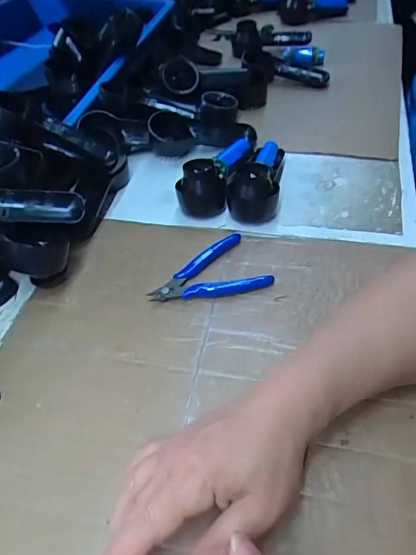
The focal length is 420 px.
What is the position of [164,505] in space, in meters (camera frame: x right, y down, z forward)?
(-0.025, 0.131, 0.242)

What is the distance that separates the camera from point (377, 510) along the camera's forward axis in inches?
11.40

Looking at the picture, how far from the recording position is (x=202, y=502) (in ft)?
0.809

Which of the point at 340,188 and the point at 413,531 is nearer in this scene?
the point at 413,531

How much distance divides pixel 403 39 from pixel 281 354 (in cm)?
85.0

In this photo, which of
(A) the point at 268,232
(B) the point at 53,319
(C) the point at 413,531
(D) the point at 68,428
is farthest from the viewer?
(A) the point at 268,232

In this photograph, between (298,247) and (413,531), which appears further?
(298,247)

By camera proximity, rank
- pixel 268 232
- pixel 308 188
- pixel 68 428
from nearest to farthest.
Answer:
pixel 68 428 → pixel 268 232 → pixel 308 188

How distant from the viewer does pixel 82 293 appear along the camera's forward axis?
0.441 meters

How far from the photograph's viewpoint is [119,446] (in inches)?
12.92

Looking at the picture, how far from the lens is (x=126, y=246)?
48.6 cm

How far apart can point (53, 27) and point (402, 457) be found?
37.10 inches

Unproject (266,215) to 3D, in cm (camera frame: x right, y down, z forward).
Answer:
(6.8, -7.3, 49.0)

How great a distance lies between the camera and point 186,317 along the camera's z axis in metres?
0.413

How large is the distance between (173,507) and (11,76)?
104.6 cm

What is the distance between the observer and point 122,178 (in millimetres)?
547

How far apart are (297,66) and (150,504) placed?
2.481 ft

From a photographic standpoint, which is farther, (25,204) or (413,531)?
(25,204)

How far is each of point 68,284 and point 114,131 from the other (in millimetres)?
261

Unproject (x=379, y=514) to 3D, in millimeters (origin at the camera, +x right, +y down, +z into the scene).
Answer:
(117, 162, 288)

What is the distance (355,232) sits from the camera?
1.553 feet

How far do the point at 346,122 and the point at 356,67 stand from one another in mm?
103

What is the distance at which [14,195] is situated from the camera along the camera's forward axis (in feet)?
1.476
